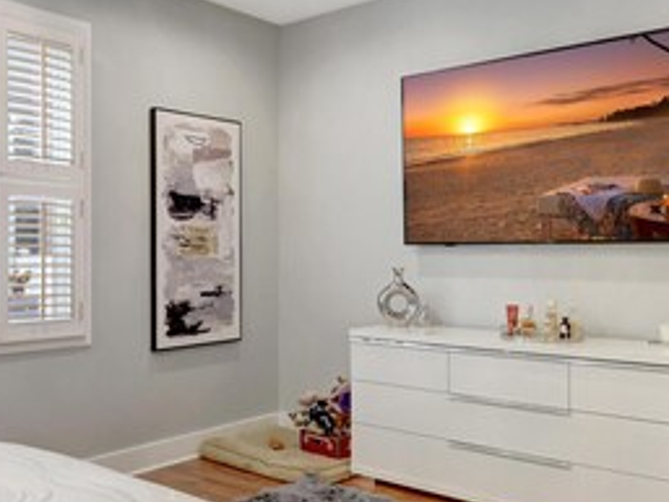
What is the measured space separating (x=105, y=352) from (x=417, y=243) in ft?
6.09

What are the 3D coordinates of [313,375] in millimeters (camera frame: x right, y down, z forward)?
(-160, 814, 4823)

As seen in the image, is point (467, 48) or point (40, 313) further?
point (467, 48)

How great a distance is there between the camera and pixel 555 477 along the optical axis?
337 cm

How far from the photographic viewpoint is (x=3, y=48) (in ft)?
10.9

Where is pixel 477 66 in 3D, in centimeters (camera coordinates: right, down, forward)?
(75, -100, 407)

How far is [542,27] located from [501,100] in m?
0.41

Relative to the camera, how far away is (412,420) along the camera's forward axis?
12.4ft

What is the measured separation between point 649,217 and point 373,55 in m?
1.87

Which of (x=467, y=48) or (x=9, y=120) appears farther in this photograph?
(x=467, y=48)

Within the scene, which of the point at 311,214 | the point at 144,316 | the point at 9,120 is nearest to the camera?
the point at 9,120

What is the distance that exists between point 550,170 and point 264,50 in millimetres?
2082

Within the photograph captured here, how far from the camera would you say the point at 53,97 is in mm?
3553

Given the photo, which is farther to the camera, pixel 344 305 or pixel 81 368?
pixel 344 305

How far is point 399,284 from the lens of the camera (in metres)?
4.35

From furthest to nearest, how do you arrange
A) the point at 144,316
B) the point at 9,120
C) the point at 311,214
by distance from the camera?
the point at 311,214 > the point at 144,316 > the point at 9,120

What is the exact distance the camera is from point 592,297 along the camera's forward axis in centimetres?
381

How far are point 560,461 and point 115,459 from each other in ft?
7.33

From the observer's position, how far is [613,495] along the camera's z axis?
323cm

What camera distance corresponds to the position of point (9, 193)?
3.35 metres

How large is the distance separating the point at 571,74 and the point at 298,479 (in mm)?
2467

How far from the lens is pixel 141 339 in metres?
4.04

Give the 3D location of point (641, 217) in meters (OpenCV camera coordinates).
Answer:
(1.40, -0.16, 3.60)
